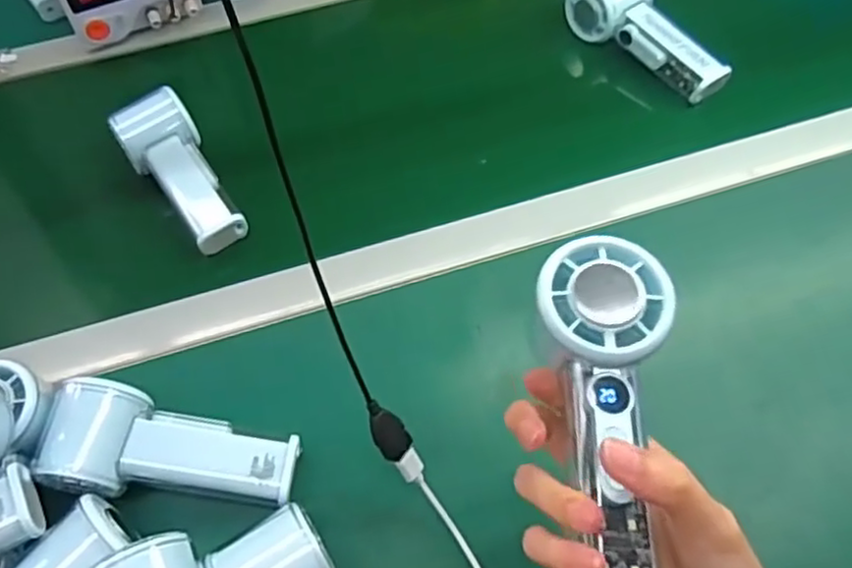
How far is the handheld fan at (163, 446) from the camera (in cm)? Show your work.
Edges: (43, 431), (294, 469)
Physical size ~ 15.2 cm
Size in the image = sqrt((294 - 43)**2 + (469 - 431)**2) = 254 px
Focal length ~ 670 px
Distance = focal length * physical size / size in the image = 670 * 15.2 / 254 = 40.1 cm
